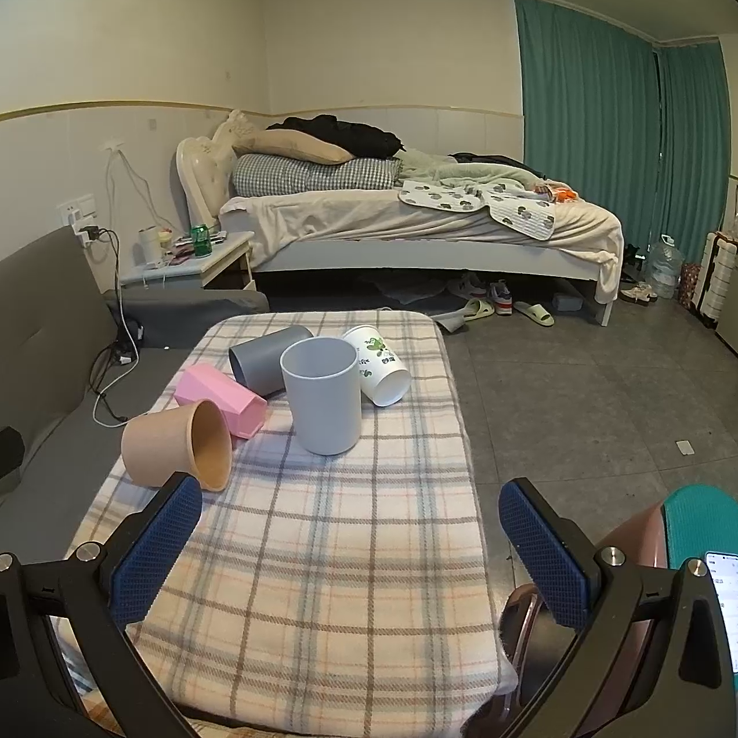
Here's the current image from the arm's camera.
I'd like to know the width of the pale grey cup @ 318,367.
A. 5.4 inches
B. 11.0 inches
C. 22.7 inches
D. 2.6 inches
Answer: D. 2.6 inches
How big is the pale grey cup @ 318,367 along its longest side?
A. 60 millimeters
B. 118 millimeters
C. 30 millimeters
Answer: B. 118 millimeters
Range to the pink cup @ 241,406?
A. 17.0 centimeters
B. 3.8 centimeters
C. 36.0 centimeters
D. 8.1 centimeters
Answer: C. 36.0 centimeters
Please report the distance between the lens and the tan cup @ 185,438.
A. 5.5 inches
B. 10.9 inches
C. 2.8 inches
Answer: B. 10.9 inches
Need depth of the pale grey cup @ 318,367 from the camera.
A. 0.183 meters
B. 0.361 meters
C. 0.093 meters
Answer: B. 0.361 meters
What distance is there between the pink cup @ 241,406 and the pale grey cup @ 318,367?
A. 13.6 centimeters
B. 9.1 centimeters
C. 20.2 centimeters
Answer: B. 9.1 centimeters
